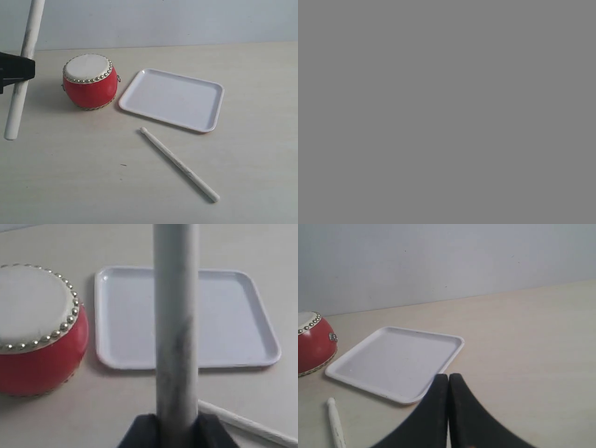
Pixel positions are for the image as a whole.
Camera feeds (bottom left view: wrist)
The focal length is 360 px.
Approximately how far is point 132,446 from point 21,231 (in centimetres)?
57.8

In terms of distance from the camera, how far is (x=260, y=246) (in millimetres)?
662

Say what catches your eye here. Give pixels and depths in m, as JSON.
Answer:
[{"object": "matching held drumstick", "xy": [176, 331], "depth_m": 0.103}]

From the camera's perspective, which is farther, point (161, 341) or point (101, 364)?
point (101, 364)

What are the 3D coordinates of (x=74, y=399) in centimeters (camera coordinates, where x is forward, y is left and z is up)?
(43.0, 8.7, -7.4)

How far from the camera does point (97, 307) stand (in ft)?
1.679

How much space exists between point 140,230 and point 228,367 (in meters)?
0.304

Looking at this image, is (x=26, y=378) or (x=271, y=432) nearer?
(x=26, y=378)

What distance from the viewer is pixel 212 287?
57.3cm

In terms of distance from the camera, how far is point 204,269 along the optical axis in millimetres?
597

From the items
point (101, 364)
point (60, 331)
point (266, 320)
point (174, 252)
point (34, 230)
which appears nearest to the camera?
point (174, 252)

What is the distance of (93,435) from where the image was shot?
15.95 inches

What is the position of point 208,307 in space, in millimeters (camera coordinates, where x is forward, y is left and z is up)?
(544, -90, 43)

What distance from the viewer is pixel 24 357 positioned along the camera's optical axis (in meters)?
0.358

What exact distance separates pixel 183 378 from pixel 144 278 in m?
0.472

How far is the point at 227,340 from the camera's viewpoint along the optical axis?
50.9 centimetres

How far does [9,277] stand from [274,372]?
35.0 cm

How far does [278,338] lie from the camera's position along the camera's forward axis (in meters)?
0.526
